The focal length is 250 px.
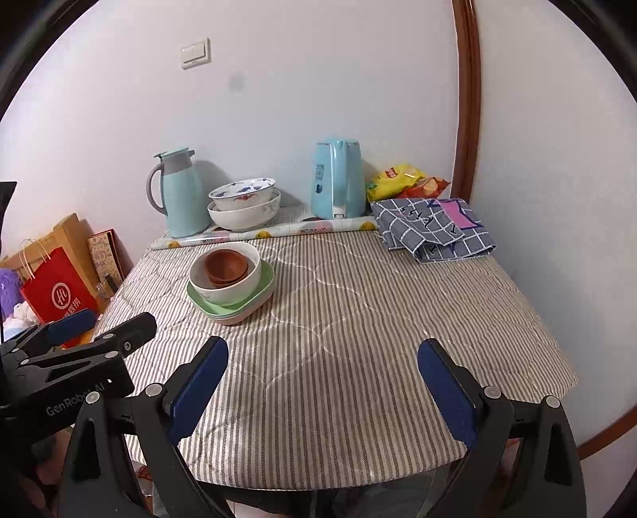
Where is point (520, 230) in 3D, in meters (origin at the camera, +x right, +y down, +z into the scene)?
(0.521, -0.108, 0.490)

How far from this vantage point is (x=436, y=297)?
1.302 ft

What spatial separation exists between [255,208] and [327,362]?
376 mm

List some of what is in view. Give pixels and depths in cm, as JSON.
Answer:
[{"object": "blue thermos jug", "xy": [181, 193], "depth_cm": 53.4}, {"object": "white bowl", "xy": [235, 289], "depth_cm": 33.3}, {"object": "checked cloth", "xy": [434, 227], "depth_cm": 51.2}, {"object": "blue kettle", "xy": [339, 179], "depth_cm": 49.2}]

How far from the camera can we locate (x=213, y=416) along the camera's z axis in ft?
0.795

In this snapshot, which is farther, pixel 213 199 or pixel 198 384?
pixel 213 199

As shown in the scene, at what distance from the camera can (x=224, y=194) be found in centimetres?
62.5

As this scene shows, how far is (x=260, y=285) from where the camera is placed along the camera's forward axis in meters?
0.399

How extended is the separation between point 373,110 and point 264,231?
46.1cm

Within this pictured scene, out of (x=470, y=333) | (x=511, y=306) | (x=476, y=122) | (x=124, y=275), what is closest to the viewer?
(x=470, y=333)

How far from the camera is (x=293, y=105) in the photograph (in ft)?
1.828

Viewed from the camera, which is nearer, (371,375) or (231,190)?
(371,375)

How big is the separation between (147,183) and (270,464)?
641 millimetres

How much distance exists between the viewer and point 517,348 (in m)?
0.289

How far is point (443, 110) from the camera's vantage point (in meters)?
0.577

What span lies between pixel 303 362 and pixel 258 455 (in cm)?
13.8

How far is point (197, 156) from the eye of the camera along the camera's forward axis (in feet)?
1.969

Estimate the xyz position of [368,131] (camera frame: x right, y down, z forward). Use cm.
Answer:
(13.1, -40.5, 61.8)
